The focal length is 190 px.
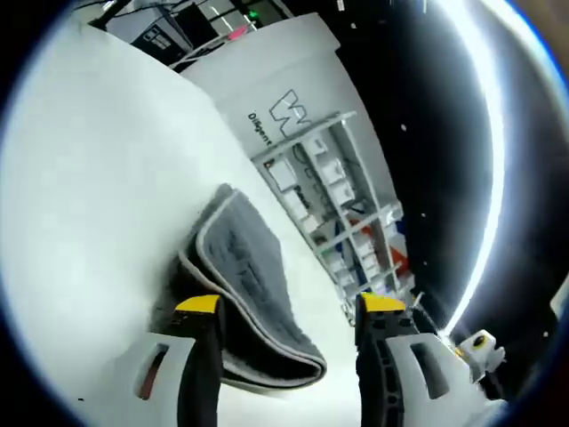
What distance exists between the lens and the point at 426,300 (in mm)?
4027

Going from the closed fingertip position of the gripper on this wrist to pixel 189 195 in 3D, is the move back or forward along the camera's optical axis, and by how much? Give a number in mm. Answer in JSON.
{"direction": "forward", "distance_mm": 107}

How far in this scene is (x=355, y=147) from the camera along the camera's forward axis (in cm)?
226.2

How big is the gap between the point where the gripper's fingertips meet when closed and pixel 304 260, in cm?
73.3

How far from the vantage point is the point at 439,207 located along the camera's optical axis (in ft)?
7.939

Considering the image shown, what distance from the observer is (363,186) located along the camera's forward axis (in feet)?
9.046

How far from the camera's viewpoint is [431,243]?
302.9 centimetres

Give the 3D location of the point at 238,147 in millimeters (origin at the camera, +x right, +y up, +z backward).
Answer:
(-238, 318, -855)

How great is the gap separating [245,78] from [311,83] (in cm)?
95.8

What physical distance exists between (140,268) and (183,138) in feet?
0.918

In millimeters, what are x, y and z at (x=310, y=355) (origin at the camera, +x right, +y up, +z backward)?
(22, -137, -143)

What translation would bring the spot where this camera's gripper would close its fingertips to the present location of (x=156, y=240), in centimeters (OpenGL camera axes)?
(-11.3, 2.6, -1.0)

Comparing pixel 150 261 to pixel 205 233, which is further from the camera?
pixel 205 233

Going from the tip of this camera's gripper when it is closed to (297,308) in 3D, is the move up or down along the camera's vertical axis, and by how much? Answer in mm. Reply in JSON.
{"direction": "down", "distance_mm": 151}

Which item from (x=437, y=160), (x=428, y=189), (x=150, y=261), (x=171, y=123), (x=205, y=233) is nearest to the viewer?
(x=150, y=261)

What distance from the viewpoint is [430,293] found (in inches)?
145.13

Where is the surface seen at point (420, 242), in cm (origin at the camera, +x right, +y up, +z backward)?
(293.5, -64.8, -337.9)

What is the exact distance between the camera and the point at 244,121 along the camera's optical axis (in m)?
2.388

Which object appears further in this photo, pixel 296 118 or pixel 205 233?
pixel 296 118

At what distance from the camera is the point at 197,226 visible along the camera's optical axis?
211 mm

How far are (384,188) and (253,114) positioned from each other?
8.788 ft

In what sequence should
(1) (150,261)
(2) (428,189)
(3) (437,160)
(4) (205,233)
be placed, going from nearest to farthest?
(1) (150,261) < (4) (205,233) < (3) (437,160) < (2) (428,189)

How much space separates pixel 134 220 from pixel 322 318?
0.540 meters

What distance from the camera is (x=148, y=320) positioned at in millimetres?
83

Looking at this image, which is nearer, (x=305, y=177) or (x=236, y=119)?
(x=236, y=119)

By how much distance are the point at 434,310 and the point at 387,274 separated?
9.293 feet

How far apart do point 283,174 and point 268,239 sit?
2.177 meters
